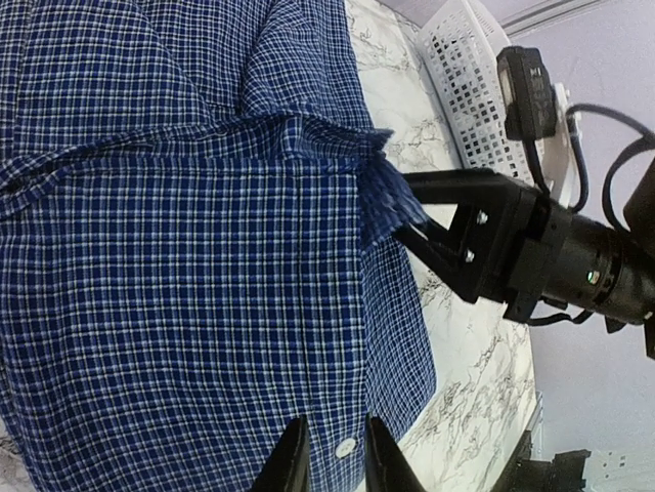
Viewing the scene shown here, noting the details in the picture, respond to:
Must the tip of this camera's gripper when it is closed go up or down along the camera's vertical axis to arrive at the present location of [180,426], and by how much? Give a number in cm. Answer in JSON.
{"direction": "down", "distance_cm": 2.3}

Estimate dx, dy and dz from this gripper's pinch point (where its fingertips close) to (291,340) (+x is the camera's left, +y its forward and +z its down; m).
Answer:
(0.019, 0.051, -0.016)

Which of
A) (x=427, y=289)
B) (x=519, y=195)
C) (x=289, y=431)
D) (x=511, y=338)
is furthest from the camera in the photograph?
(x=511, y=338)

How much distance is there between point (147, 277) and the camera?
0.121 m

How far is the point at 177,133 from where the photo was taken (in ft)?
0.444

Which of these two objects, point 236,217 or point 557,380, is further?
point 557,380

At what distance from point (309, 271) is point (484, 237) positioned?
8.9cm

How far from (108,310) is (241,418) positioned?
7.5 cm

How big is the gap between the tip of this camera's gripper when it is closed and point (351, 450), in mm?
87

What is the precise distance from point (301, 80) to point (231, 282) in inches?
5.85

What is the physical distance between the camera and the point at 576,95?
476 mm

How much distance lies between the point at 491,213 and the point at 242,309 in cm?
12.4

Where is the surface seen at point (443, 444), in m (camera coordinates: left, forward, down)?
(-0.113, 0.307, 0.197)

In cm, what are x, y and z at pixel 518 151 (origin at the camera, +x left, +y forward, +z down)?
(-21.6, 35.4, -11.9)

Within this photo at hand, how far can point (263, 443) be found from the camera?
14.3cm

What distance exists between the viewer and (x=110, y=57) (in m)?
0.128

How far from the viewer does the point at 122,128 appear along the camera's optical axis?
0.140 meters

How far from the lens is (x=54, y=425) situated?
8.9 centimetres

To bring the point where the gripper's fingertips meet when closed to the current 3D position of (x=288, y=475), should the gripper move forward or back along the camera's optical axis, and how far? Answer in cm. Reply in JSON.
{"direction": "back", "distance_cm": 3.0}

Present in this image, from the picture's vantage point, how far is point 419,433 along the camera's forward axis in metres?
0.281

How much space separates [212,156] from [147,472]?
0.142 meters

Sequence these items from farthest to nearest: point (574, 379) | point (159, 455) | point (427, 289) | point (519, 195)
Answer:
1. point (574, 379)
2. point (427, 289)
3. point (519, 195)
4. point (159, 455)

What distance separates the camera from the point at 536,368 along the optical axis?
0.601 metres

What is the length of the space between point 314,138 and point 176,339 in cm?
10.5

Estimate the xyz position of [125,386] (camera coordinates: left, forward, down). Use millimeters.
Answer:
(84, 115, 54)

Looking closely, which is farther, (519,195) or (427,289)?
(427,289)

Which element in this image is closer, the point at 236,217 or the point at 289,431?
the point at 289,431
